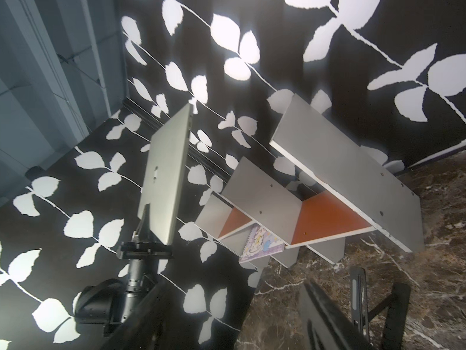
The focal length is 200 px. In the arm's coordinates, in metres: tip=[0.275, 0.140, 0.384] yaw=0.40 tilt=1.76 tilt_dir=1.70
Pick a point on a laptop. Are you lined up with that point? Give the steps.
Laptop: at (164, 181)
Going straight down, the gripper lands: below the image
Offset right in the image: about -0.059 m
Offset up in the image: about 0.248 m
Image right, in the arm's axes = (cos(yaw), sin(yaw)) = (cos(0.40), sin(0.40)) = (0.921, 0.389)
Image up, in the arm's axes = (-sin(yaw), cos(yaw)) = (-0.389, 0.921)
Move = offset right * image right + offset up * image up = -0.059 * (0.921, 0.389) + 0.248 * (-0.389, 0.921) = (-0.151, 0.205) m
New position = tip + move = (0.275, 0.140) + (-0.151, 0.205) = (0.124, 0.345) m
Length of the move = sqrt((-0.151)^2 + 0.205^2) = 0.255 m
Lined up (within 0.02 m)? 0.255 >= 0.02, so no
